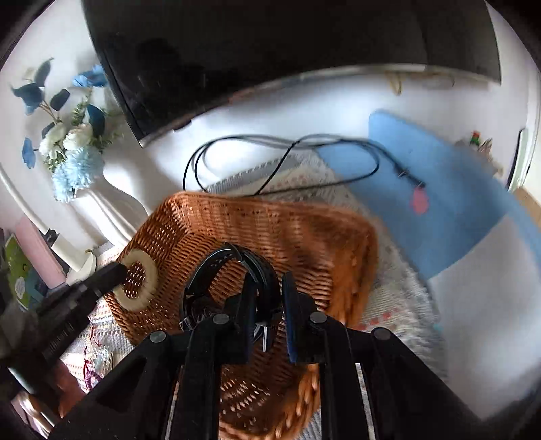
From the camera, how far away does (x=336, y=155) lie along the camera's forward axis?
0.359m

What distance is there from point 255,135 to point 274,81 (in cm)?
15.2

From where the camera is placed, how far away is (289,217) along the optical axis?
0.655ft

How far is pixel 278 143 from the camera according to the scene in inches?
14.87

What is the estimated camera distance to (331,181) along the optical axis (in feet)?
1.006

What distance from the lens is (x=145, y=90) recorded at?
0.179 m

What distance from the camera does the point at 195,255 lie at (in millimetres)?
268

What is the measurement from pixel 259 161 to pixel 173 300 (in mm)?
292

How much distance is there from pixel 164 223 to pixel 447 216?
401 mm

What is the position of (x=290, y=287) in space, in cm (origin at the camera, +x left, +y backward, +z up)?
(-1.1, -10.5, -3.3)

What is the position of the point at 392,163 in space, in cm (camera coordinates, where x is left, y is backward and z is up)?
(-20.8, -29.9, 10.4)

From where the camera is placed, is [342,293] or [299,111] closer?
[342,293]

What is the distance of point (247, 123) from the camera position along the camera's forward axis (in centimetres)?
34.1

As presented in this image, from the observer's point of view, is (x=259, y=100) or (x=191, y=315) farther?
(x=259, y=100)

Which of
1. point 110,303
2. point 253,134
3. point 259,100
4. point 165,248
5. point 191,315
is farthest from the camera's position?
point 253,134

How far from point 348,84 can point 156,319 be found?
48.9 centimetres

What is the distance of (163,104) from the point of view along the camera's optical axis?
199 millimetres
